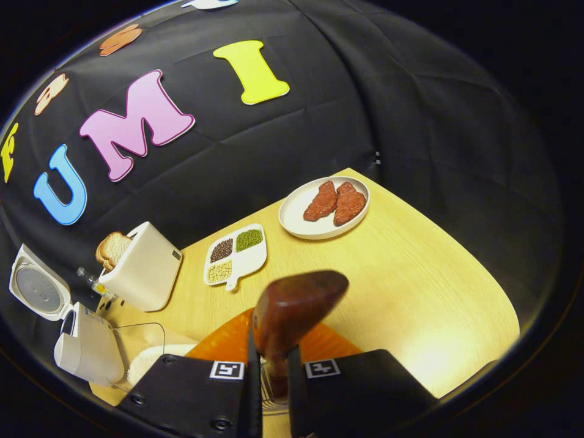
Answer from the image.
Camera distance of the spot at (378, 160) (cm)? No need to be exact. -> 73 centimetres, roughly.
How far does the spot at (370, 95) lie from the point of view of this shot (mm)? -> Somewhere near 516 millimetres.
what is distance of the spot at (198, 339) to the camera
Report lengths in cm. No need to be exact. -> It's 25 centimetres away.
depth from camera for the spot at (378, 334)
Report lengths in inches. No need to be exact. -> The depth is 7 inches.
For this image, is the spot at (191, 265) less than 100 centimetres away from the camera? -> yes
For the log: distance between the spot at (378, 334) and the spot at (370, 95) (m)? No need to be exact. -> Around 0.75 metres.
